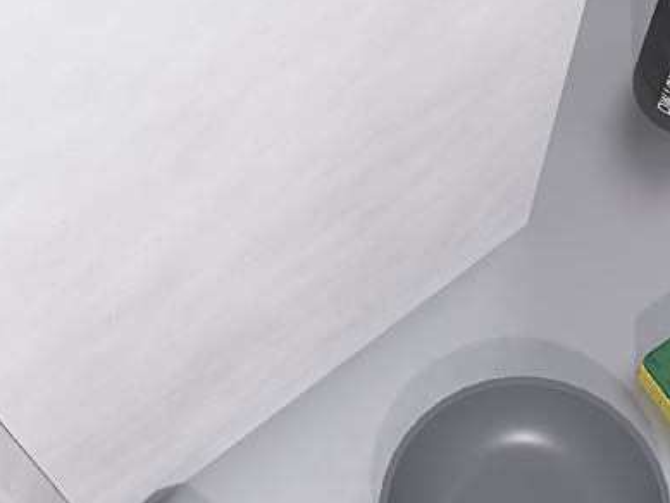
The depth of pixel (x=357, y=55) is 0.500 meters.
From where the picture was taken, pixel (x=300, y=381) is about 0.765 meters away.
Judging by eye, pixel (x=500, y=436) is 0.771 meters from the camera.
The real-world distance between pixel (x=586, y=484) and pixel (x=379, y=460) is approximately 0.078 meters.
Taking depth into account, pixel (x=357, y=55) and pixel (x=484, y=331) are 0.305 meters apart.
The distance from the camera to pixel (x=484, y=331) comes out to 0.790 meters.
